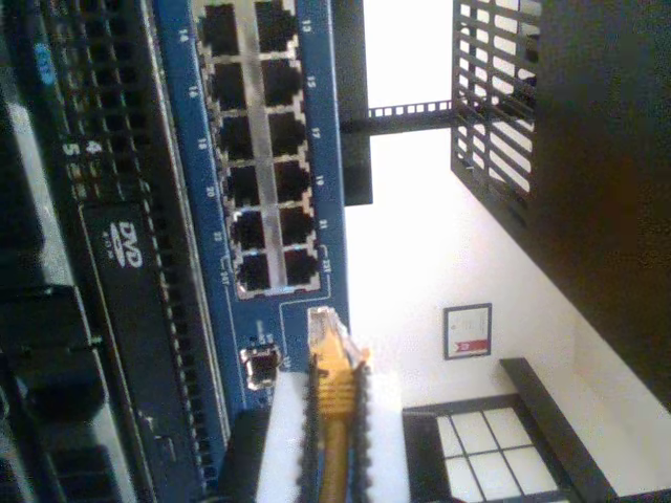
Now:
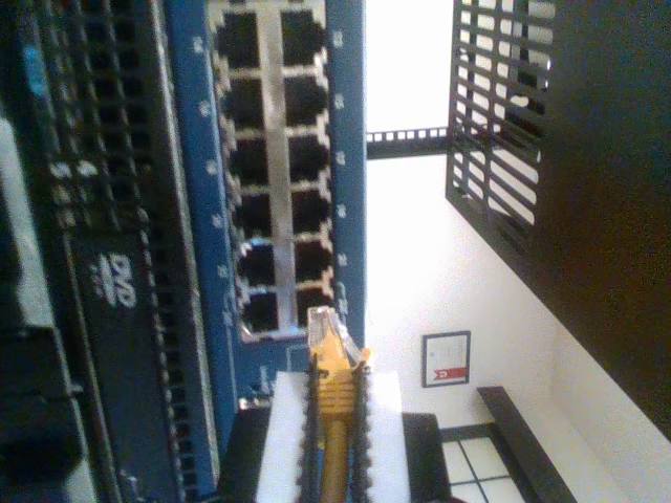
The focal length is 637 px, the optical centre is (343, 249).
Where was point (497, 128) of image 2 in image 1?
[495, 100]
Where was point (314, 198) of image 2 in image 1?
[294, 169]
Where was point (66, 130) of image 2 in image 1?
[74, 114]
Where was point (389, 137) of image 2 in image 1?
[399, 111]
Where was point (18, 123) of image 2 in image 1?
[33, 109]
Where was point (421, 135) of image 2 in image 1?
[431, 109]
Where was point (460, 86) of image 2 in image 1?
[462, 59]
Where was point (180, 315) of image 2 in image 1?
[182, 275]
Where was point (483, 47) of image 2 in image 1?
[482, 21]
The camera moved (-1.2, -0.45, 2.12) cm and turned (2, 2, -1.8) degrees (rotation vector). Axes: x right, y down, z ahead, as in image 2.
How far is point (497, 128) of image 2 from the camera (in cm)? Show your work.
In image 1: (495, 100)
Lens distortion: small
Without the rotation = (495, 100) rotated by (-2, -2, 1.8) degrees = (475, 129)
Shift in x = 475 - 497 = -22 px
Pixels from centre = 475 - 343 = 132 px
Depth = (focal length * move right - pixels from centre * move ahead) / shift = (637 * (-1.2) - 132 * 2.12) / (-22) = (-764.4 - 279.84) / (-22) = -1044.24 / (-22) = 47.5 cm
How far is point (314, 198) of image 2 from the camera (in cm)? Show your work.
In image 1: (294, 169)
Lens distortion: small
Without the rotation = (294, 169) rotated by (-2, -2, 1.8) degrees = (274, 189)
Shift in x = 274 - 314 = -40 px
Pixels from centre = 274 - 343 = -69 px
Depth = (focal length * move right - pixels from centre * move ahead) / shift = (637 * (-1.2) - (-69) * 2.12) / (-40) = (-764.4 - (-146.28)) / (-40) = -618.12 / (-40) = 15.5 cm
